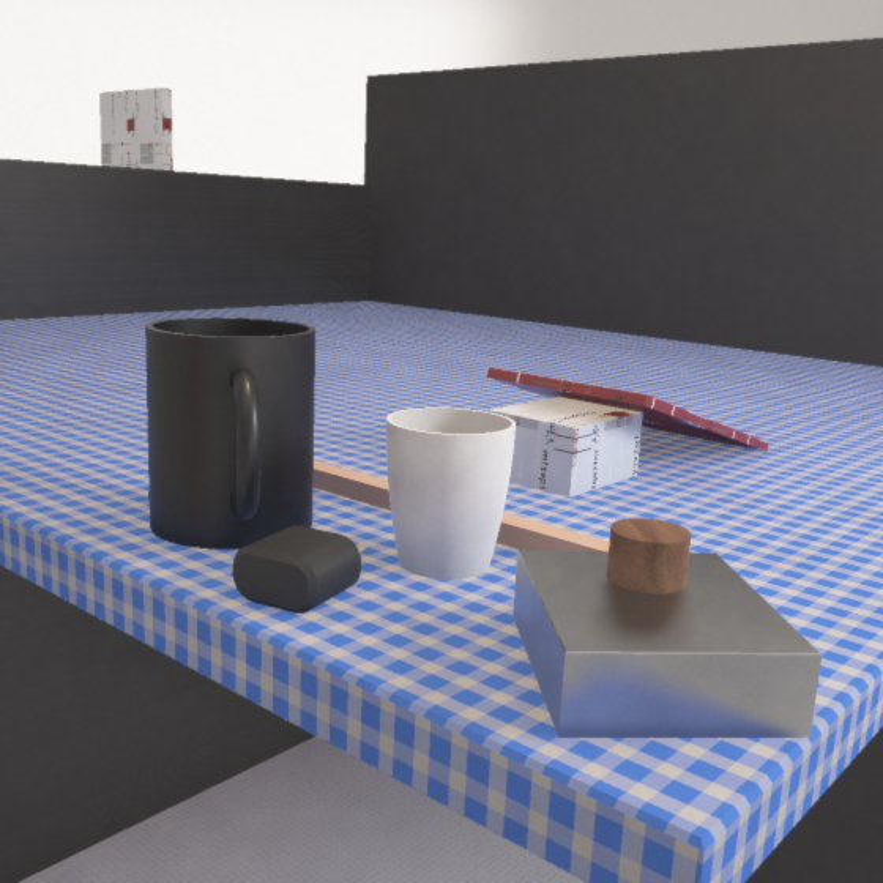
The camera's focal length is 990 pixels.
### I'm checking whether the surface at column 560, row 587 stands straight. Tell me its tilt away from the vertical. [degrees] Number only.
90

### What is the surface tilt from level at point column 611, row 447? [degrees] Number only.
90

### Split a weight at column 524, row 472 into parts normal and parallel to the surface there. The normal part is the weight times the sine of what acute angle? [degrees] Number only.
0

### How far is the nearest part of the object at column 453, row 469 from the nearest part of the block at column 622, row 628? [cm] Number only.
3.8

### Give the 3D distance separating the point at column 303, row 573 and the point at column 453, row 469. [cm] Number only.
7.5

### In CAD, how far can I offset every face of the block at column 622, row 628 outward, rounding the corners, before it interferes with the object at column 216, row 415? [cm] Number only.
11.1

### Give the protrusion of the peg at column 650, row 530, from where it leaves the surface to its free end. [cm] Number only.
1.8

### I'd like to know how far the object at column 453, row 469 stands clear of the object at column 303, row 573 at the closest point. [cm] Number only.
1.6

